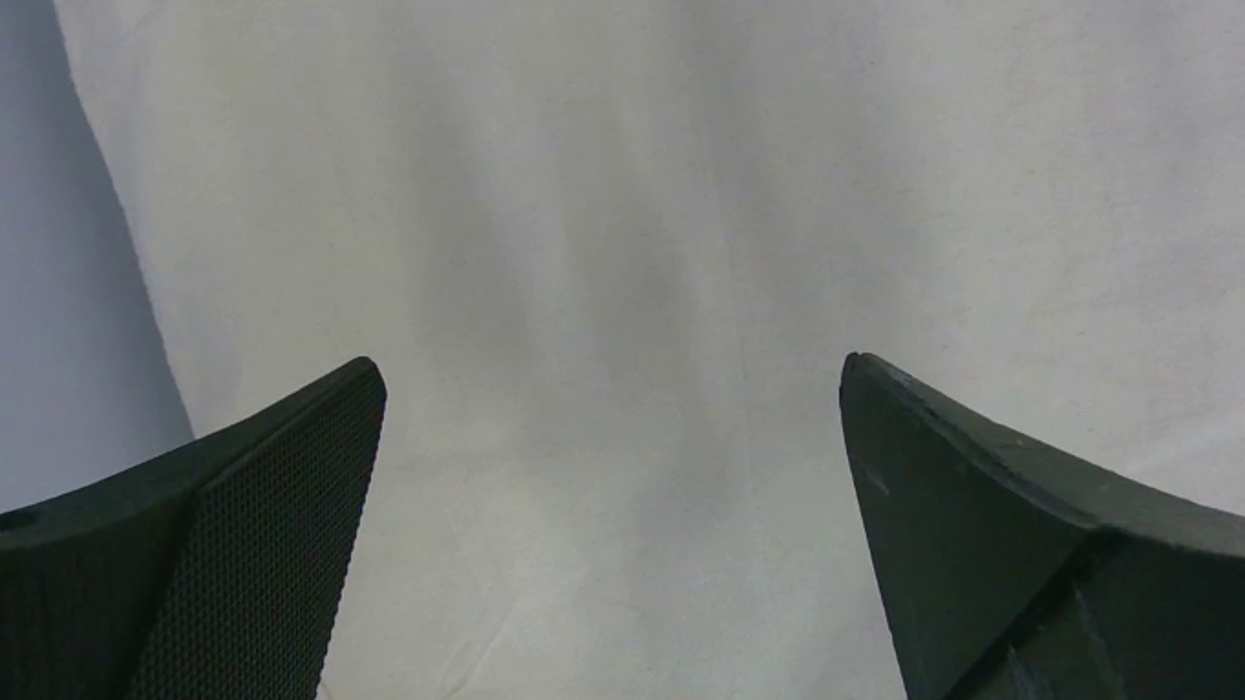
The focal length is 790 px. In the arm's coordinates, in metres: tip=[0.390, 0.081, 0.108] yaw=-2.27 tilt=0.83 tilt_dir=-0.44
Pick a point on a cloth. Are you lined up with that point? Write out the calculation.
Cloth: pixel (600, 125)
Spot straight below the gripper: (690, 318)
Offset right in the picture ≈ -0.027 m
Offset up in the picture ≈ 0.057 m
Picture right, in the arm's axes = (cos(yaw), sin(yaw)) = (cos(-2.27), sin(-2.27)) = (-0.644, -0.765)
Picture up, in the arm's axes = (-sin(yaw), cos(yaw)) = (0.765, -0.644)
Move = offset right · picture right + offset up · picture up = -0.027 · (-0.644, -0.765) + 0.057 · (0.765, -0.644) = (0.061, -0.016) m
Goal = tip + move = (0.390, 0.081) + (0.061, -0.016) = (0.451, 0.065) m
Length of the move = √(0.061² + (-0.016)²) = 0.063 m
Lined up (within 0.02 m)? 0.063 ≥ 0.02, so no
